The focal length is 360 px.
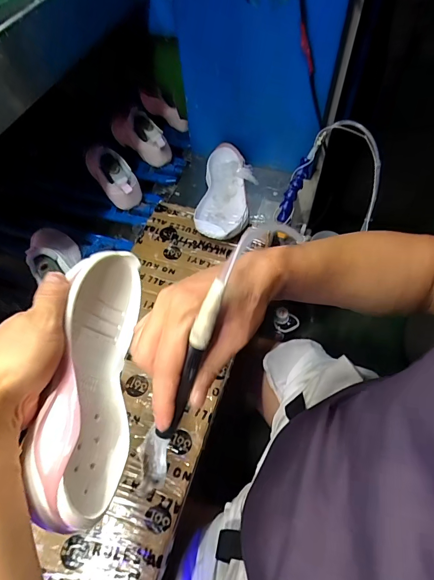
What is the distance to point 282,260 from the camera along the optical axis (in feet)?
1.000

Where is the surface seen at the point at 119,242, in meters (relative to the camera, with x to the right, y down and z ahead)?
(-0.203, -0.099, 0.756)

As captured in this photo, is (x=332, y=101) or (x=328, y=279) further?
(x=332, y=101)

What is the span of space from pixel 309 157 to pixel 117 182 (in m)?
0.374

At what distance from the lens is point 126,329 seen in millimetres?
378

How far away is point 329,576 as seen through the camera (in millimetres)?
246

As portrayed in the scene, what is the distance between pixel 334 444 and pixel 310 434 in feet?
0.170

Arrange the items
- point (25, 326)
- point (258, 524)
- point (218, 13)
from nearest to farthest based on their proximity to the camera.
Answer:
1. point (25, 326)
2. point (258, 524)
3. point (218, 13)

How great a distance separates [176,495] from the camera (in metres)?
0.463

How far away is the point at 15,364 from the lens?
9.62 inches

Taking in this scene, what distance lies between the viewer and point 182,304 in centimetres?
25.6

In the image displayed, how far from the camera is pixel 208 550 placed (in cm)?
49.3

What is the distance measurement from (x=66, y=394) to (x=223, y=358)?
12.1 centimetres

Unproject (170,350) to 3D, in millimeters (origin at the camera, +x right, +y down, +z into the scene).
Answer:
(-32, 42, 250)

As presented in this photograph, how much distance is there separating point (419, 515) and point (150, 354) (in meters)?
0.194

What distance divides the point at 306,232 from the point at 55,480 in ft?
2.135

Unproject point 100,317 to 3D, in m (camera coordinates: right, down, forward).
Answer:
(-0.115, 0.027, 0.358)

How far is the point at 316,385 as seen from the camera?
56.9 cm

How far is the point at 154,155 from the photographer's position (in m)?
0.818

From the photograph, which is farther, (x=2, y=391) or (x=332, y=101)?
(x=332, y=101)

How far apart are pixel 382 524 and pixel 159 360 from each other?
0.586ft

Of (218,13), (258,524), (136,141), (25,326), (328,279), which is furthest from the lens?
(136,141)

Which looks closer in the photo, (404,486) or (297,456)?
(404,486)
